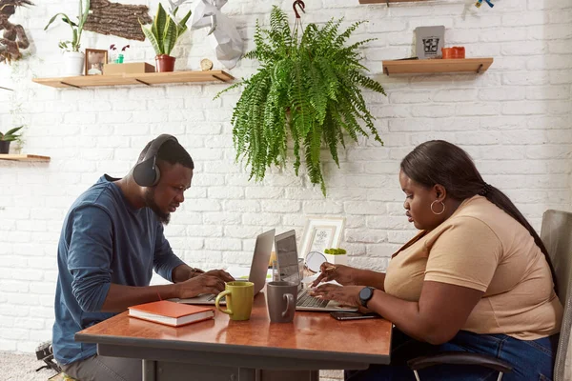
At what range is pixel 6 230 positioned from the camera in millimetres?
3375

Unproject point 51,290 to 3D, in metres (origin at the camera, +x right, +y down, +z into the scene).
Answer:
(-1.43, 0.60, 3.31)

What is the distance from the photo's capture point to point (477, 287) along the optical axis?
1417 millimetres

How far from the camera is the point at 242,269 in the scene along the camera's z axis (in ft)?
7.60

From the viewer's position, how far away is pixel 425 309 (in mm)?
1421

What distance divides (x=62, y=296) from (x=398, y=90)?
6.22 feet

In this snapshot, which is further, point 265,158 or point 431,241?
point 265,158

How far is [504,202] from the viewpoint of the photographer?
167 cm

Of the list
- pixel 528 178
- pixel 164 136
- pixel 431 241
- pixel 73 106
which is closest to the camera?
pixel 431 241

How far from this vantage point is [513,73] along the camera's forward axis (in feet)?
8.93

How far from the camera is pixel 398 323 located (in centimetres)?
145

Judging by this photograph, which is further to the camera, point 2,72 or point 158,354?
point 2,72

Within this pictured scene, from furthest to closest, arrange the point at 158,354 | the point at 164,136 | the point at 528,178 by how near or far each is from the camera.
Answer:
1. the point at 528,178
2. the point at 164,136
3. the point at 158,354

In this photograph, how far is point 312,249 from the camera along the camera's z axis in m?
2.72

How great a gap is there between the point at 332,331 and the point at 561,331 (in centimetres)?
63

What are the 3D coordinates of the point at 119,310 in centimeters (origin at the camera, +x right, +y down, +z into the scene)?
(-50, 36, 164)

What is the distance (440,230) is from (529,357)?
431 mm

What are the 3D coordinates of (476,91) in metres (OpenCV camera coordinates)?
(0.96, -0.50, 2.76)

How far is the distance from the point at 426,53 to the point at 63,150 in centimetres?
216

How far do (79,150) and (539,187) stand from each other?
2.56 metres

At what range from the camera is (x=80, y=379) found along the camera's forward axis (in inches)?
65.9

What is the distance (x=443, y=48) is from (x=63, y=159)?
7.40ft

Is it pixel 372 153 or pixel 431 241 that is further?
pixel 372 153
